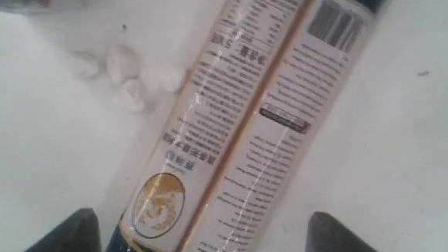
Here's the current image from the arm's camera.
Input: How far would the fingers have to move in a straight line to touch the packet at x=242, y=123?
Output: 4.9 inches
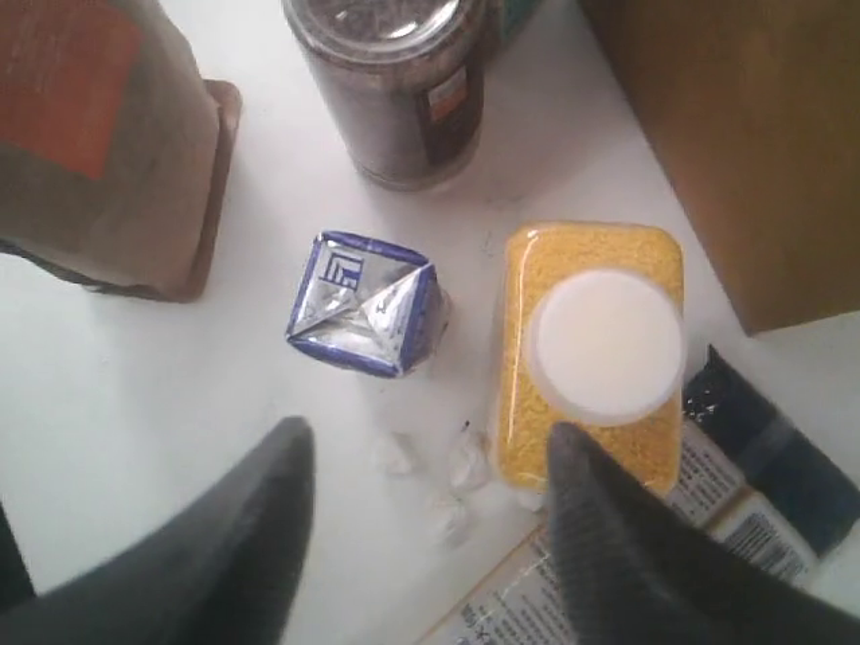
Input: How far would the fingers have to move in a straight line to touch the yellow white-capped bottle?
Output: 2.4 inches
